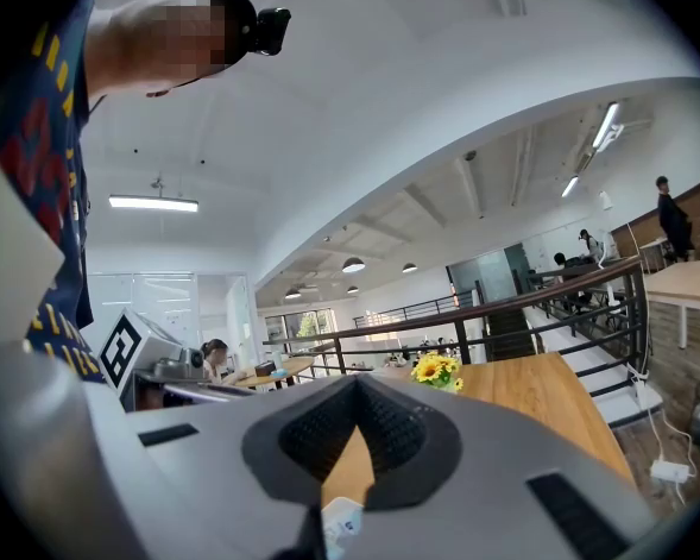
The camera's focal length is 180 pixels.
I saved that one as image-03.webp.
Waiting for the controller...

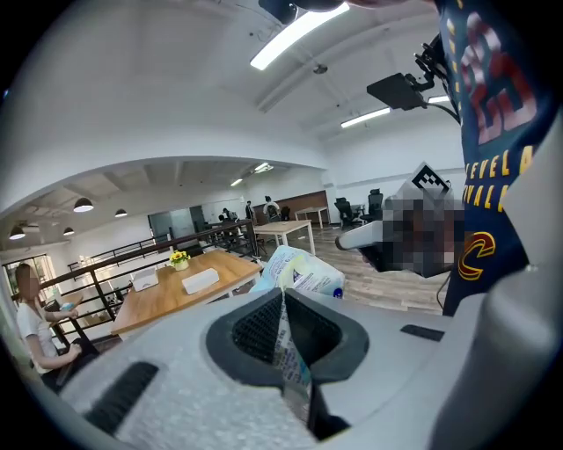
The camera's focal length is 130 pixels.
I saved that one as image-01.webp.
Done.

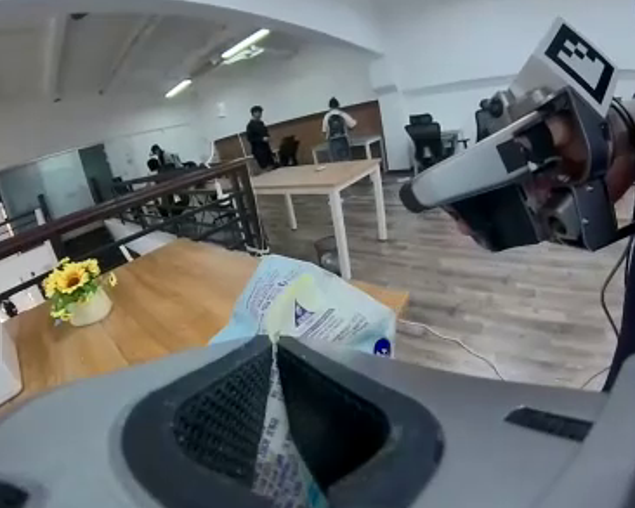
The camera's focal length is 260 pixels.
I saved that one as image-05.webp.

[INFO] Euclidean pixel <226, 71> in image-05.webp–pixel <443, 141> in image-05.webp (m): 4.84
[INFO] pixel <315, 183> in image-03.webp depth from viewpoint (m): 2.10
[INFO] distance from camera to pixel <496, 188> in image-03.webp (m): 3.55
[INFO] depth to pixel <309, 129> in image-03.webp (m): 1.98
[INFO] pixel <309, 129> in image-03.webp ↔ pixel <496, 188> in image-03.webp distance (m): 4.58
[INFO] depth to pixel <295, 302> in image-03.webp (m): 5.94
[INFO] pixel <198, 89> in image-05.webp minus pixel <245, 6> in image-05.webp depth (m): 3.91
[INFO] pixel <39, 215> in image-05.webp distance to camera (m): 3.41
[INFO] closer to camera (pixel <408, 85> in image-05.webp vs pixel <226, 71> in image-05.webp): pixel <408, 85> in image-05.webp
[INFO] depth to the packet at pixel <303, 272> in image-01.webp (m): 0.12
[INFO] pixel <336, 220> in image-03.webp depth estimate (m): 1.82
